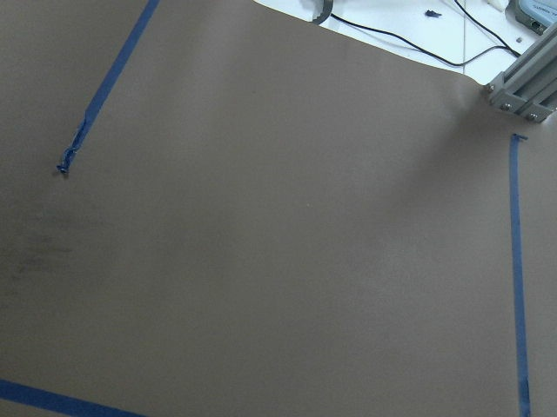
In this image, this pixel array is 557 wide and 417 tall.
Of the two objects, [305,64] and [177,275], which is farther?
[305,64]

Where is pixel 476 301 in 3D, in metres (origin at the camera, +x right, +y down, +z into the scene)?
(0.167, 0.077, 0.343)

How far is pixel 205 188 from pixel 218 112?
0.250 feet

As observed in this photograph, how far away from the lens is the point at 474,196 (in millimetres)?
387

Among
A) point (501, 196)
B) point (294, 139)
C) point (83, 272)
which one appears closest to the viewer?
point (83, 272)

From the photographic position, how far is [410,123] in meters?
0.41

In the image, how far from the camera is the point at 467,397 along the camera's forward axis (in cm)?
30.8

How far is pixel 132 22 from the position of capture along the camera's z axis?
14.88 inches

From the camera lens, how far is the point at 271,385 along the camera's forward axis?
0.28 metres

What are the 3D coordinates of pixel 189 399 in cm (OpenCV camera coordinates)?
(-5.9, 12.4, 26.6)

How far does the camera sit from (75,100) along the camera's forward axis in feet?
1.09

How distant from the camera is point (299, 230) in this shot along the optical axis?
0.33 meters

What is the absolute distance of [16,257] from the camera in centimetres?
27.6

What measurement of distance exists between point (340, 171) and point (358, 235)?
0.06 m

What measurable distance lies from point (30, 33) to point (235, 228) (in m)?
0.25

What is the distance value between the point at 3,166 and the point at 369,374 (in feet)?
1.02

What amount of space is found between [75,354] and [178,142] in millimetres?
176

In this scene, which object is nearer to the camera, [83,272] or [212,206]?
[83,272]

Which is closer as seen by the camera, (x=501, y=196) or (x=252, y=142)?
(x=252, y=142)

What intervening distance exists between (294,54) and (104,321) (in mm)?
300

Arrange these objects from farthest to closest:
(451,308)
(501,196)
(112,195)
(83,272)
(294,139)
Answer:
(501,196) → (294,139) → (451,308) → (112,195) → (83,272)

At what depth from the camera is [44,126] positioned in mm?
319

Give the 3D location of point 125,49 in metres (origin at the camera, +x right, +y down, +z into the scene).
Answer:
(-0.138, -0.146, 0.364)
